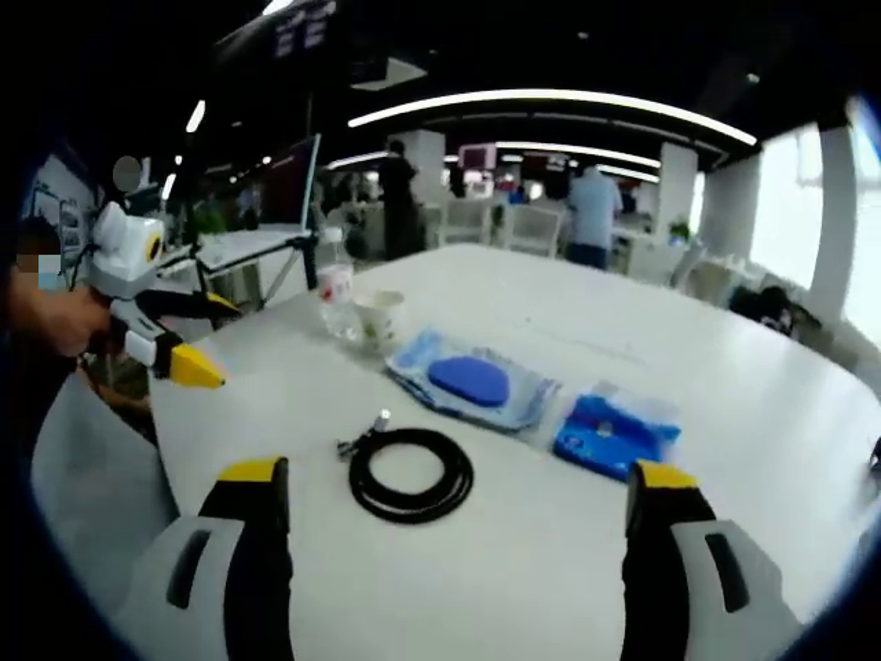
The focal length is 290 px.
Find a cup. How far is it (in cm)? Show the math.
Position in the image: (380, 309)
Edges: (361, 322), (402, 322)
Size in pixels = 402 − 361 = 41 px
Physical size ≈ 5.8 cm
Depth = focal length × physical size / size in pixels = 290 × 5.8 / 41 = 41.0 cm
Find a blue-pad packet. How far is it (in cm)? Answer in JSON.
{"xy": [530, 391], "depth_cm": 33.5}
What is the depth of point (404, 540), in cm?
18.5
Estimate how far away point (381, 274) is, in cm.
78.4
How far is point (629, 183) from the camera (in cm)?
433.7
